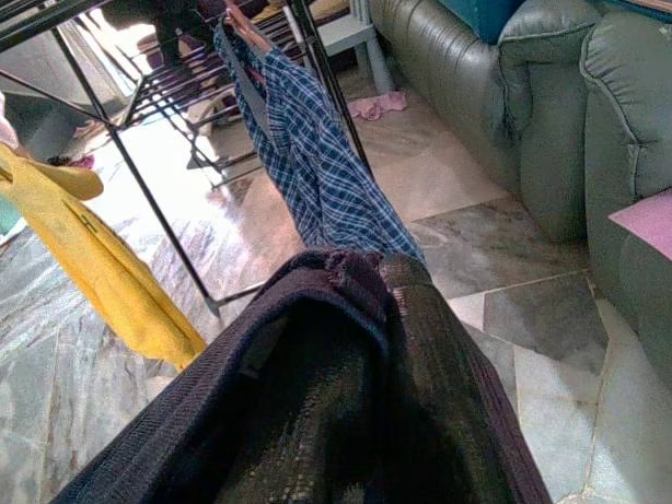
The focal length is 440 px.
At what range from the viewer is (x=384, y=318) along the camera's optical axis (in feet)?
0.224

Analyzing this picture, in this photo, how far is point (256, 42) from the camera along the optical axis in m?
0.542

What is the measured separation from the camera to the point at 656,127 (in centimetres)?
52.7

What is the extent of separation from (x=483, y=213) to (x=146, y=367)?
101.0 centimetres

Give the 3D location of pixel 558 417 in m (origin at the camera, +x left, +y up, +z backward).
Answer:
(-0.404, -0.300, -0.807)

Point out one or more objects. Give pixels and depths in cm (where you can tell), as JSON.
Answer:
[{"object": "black drying rack", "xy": [142, 177]}, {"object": "fabric", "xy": [343, 375], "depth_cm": 5.8}]

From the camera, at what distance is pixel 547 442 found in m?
0.786

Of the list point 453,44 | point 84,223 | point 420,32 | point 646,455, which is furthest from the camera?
point 420,32

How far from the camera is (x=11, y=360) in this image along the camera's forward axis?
1.453 m

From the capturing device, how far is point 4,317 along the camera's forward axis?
5.387ft

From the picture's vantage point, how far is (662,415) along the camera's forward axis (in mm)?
759

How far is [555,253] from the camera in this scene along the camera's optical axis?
1027 millimetres

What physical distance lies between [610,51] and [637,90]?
0.070m

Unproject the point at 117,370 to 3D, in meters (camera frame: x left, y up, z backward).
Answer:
(0.621, -0.337, -1.253)

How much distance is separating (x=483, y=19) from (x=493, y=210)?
1.590ft

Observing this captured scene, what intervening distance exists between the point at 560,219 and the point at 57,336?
1530 millimetres

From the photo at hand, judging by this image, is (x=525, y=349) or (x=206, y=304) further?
(x=206, y=304)

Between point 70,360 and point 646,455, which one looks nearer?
point 646,455
